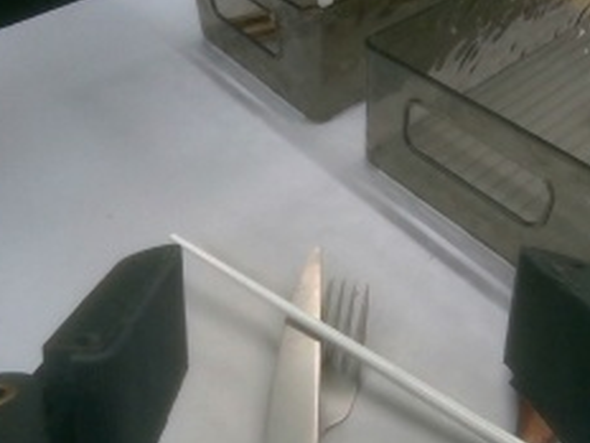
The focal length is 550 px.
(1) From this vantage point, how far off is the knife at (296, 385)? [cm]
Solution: ~22.1 cm.
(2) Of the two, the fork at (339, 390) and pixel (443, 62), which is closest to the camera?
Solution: The fork at (339, 390).
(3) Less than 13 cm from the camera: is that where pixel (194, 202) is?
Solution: No.
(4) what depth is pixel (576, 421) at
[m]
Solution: ~0.081 m.
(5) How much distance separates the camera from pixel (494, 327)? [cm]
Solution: ~25.1 cm.
